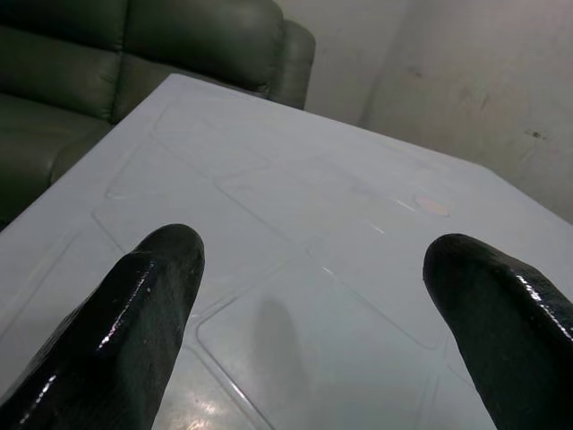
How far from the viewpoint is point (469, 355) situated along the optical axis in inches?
3.24

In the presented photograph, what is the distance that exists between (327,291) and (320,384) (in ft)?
0.238

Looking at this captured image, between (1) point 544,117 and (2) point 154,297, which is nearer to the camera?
(2) point 154,297

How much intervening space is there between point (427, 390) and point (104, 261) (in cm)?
17.8

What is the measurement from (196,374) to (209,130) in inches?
14.12

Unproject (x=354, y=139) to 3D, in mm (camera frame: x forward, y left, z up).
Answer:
(719, -124, 147)

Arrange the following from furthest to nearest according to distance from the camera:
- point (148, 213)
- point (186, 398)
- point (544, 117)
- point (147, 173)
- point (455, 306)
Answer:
point (544, 117) → point (147, 173) → point (148, 213) → point (186, 398) → point (455, 306)

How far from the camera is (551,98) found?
0.881 meters

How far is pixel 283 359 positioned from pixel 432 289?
94mm

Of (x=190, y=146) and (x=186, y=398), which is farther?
(x=190, y=146)

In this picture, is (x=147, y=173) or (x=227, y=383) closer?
(x=227, y=383)

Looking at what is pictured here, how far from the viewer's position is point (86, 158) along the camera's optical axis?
284mm

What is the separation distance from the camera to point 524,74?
0.953 meters

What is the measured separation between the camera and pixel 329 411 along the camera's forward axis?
153 mm

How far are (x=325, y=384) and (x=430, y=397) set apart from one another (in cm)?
5.6

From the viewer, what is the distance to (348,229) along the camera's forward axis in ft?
1.068

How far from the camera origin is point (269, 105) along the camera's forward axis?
29.08 inches

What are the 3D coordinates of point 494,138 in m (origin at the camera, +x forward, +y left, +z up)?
(1.000, -0.565, 0.209)

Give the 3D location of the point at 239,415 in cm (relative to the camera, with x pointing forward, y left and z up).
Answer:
(13.7, 2.0, -7.7)

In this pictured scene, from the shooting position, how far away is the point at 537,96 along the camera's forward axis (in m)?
0.911

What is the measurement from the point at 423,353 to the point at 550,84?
970mm

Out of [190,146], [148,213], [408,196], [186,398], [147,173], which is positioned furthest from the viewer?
[408,196]

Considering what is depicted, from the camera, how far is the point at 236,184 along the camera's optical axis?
33.6 centimetres
